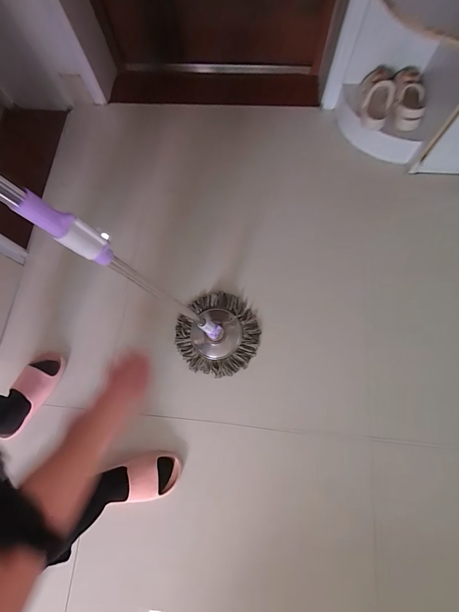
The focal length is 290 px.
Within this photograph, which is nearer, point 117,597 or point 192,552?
point 117,597

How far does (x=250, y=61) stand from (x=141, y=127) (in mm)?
562

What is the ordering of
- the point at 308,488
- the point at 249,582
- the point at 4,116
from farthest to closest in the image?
the point at 4,116
the point at 308,488
the point at 249,582

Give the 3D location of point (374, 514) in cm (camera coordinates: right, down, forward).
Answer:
(59.5, 85.3, 120.1)

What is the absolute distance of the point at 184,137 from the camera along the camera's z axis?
1358mm

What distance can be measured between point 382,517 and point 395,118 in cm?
153.0

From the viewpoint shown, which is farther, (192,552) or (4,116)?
(4,116)

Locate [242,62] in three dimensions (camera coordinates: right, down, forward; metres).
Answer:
(0.055, -1.068, 1.285)

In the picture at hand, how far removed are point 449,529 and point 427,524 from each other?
6.7 centimetres

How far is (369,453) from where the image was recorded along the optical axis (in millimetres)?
1281

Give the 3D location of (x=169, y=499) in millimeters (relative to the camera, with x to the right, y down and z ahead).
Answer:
(-244, 781, 1184)

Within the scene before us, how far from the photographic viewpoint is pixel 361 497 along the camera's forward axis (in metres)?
1.217

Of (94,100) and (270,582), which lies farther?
(94,100)

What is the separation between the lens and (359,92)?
3.597 feet

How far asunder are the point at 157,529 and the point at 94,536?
0.220 m

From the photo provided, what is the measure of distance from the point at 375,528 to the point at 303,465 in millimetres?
352

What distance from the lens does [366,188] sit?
1325 mm

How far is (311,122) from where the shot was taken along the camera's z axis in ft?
4.052

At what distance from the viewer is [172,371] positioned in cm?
93.4

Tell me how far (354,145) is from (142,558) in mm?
1768

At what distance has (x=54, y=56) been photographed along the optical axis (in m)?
1.102

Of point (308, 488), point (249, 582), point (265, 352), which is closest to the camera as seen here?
point (265, 352)

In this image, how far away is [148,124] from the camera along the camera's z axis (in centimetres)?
133.6
